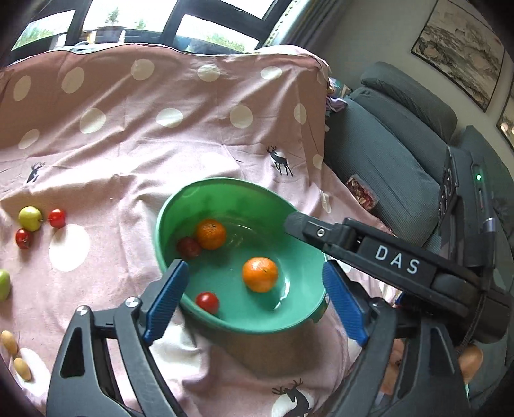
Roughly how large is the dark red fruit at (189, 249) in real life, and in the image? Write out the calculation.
True size ≈ 2.9 cm
Endpoints: (181, 238), (194, 257)
Size in pixels = sqrt((194 - 181)^2 + (257 - 238)^2) = 23 px
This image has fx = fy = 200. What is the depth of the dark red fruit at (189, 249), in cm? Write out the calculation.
Depth = focal length * true size / size in pixels = 200 * 2.9 / 23 = 25.2 cm
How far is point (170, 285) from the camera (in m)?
0.091
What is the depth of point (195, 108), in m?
0.450
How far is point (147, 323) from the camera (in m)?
0.063
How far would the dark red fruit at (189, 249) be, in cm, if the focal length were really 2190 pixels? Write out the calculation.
Depth = focal length * true size / size in pixels = 2190 * 2.9 / 23 = 276.1 cm
